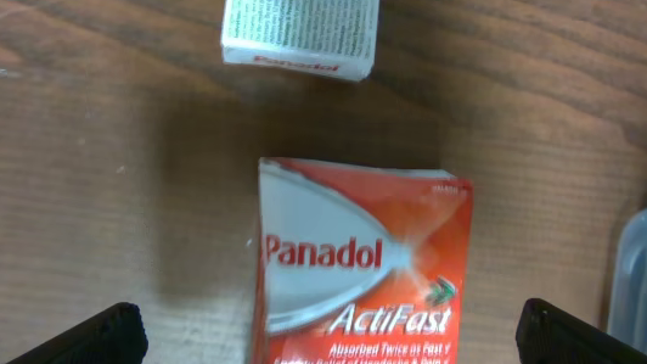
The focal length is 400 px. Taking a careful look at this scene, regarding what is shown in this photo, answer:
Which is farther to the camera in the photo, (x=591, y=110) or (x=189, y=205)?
(x=591, y=110)

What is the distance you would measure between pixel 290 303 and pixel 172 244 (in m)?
0.06

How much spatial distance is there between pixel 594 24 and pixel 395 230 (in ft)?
0.43

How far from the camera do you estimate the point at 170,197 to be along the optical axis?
0.476 feet

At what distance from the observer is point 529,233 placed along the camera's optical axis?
0.536 ft

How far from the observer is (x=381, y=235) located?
0.12 metres

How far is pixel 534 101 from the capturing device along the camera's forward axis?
0.534ft

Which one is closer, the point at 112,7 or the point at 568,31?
the point at 112,7

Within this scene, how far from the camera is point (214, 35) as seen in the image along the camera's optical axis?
0.480ft

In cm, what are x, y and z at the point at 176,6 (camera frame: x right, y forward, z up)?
(-5.4, 14.5, 6.5)

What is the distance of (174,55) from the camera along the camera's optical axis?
0.14 m

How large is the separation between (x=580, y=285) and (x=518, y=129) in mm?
72

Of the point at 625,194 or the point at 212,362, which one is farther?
the point at 625,194

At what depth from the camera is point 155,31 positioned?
0.472ft

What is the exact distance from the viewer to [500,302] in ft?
0.53

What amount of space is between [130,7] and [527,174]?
16.7 cm

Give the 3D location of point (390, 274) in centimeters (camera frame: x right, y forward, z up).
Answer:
(2.0, 12.0, -2.8)

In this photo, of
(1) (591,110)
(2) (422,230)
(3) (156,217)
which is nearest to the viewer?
(2) (422,230)

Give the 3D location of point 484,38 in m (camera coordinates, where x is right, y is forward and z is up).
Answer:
(0.065, 0.160, 0.058)

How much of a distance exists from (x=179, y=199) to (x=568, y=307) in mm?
165

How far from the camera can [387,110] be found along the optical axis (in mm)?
155

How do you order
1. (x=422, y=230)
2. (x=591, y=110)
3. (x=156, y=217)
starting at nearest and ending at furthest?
(x=422, y=230)
(x=156, y=217)
(x=591, y=110)

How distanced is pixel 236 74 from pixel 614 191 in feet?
0.54
